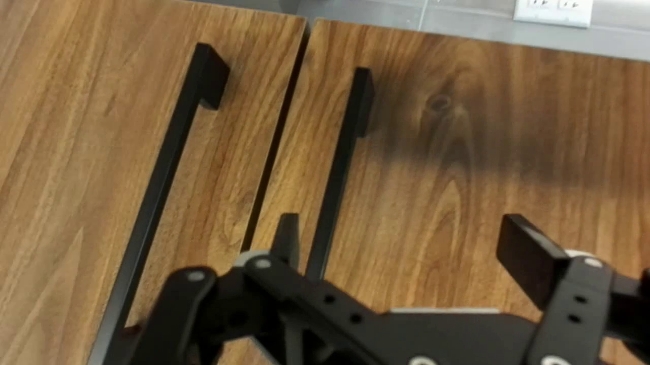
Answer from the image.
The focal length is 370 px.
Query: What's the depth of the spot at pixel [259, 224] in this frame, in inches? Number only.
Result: 9.3
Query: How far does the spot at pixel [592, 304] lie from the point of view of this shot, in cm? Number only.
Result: 8.9
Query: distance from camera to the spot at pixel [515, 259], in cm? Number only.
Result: 14.6
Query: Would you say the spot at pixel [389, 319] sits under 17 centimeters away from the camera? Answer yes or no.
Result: Yes.
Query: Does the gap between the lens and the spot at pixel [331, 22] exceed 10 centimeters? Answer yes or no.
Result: Yes.
